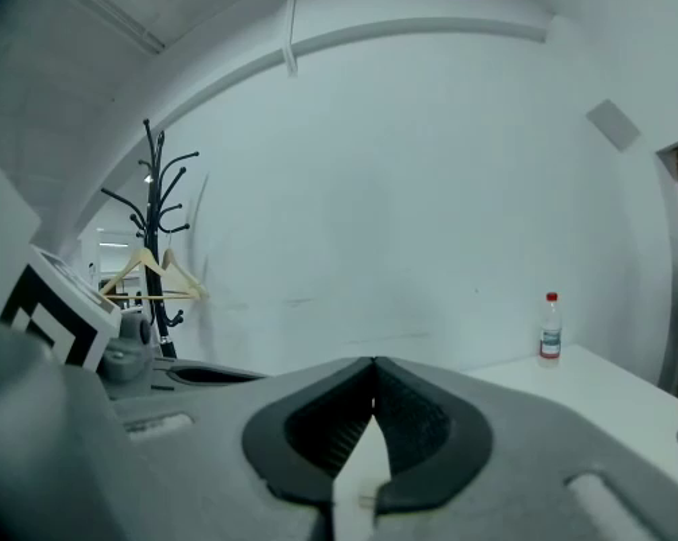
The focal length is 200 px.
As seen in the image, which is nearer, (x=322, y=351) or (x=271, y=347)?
(x=322, y=351)

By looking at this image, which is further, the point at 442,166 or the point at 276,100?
the point at 276,100

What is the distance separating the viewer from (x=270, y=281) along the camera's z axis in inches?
29.65

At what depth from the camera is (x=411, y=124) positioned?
569 millimetres

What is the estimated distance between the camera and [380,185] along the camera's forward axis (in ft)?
2.02

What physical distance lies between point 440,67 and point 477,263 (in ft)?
2.60

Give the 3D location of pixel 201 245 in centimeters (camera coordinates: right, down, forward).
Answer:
(-63.1, -10.2, 86.3)

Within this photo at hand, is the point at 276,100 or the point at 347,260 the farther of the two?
the point at 276,100

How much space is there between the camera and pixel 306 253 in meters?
0.70

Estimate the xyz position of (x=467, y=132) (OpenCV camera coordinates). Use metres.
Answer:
(0.425, -0.473, 0.513)

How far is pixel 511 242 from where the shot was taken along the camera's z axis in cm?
49.8

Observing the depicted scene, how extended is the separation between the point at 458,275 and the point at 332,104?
2.587 ft

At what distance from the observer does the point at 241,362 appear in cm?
82.1

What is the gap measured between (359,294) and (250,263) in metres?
0.44

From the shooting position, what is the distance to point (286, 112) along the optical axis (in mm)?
710

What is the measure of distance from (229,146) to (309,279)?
28.61 inches

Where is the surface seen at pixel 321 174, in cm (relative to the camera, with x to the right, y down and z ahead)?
(-6.9, -33.7, 67.3)

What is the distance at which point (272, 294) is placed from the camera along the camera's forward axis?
75.2 cm

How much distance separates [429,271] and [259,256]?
60.7 centimetres

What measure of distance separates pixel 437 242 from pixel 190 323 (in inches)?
44.95

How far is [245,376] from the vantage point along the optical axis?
16.7 centimetres
